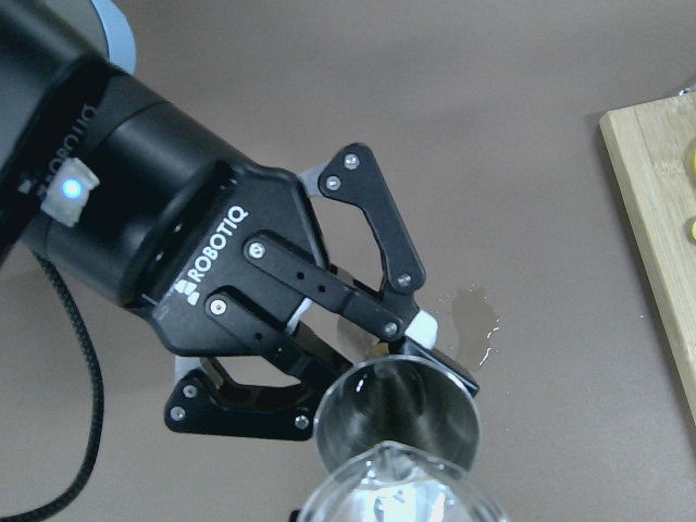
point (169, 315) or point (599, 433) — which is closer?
point (169, 315)

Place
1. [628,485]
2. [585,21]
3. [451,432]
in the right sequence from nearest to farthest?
1. [451,432]
2. [628,485]
3. [585,21]

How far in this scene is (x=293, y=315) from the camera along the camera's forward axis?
0.192 meters

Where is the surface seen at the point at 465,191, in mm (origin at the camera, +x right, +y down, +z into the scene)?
(91, -53, 393)

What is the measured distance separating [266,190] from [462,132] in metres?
0.256

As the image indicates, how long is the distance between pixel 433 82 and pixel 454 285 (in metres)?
0.167

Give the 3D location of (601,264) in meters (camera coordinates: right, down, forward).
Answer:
(0.189, 0.004, 0.377)

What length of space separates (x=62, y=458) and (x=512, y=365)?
34.4 cm

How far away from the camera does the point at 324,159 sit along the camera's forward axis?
15.94 inches

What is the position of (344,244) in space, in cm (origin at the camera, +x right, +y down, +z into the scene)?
(-0.4, -1.2, 39.2)

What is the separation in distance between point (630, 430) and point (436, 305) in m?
0.161

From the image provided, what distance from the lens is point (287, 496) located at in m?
0.364

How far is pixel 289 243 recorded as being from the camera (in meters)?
0.190

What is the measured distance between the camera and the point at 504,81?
1.330 ft

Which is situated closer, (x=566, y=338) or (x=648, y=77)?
(x=566, y=338)

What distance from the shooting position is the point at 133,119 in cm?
17.1

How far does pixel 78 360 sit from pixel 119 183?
27.9 centimetres

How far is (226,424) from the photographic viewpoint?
0.638 feet

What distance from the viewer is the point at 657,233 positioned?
361mm

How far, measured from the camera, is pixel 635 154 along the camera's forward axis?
37.1cm

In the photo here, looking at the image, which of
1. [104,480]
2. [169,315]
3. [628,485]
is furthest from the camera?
[104,480]

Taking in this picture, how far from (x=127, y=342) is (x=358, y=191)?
11.12 inches
